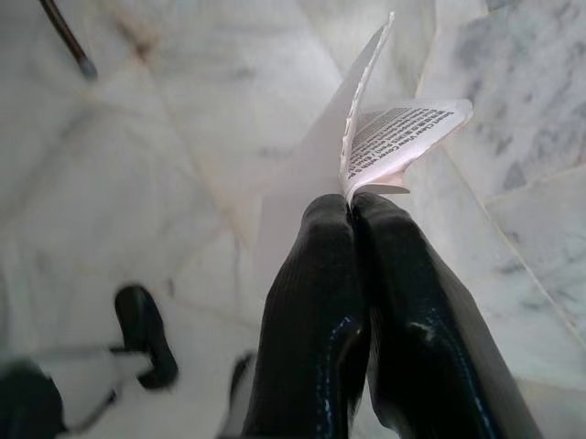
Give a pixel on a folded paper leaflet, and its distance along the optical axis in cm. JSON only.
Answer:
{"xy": [389, 137], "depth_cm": 12.3}

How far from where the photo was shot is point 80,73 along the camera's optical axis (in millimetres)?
787

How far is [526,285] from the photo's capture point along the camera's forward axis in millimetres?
670

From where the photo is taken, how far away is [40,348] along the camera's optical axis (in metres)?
0.72

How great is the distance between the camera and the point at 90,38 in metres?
0.77

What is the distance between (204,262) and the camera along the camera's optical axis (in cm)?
69.6

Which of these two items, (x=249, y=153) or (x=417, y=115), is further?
(x=249, y=153)

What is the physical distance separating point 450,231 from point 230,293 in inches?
16.33

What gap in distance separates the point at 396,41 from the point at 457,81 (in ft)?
0.44

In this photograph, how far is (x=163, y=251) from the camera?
0.71m

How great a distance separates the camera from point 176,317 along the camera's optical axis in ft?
2.28

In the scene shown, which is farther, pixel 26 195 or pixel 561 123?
pixel 26 195

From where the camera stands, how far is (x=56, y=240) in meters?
0.77

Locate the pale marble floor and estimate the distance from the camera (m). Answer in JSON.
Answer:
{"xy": [184, 137], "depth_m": 0.716}

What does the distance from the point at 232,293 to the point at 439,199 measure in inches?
16.35

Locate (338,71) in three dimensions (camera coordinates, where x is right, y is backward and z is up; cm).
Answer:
(8.4, -70.3, 26.7)

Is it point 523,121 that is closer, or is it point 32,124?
point 523,121

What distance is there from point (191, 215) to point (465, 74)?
567 millimetres

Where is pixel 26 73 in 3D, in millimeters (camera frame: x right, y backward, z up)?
(-580, -820, 307)
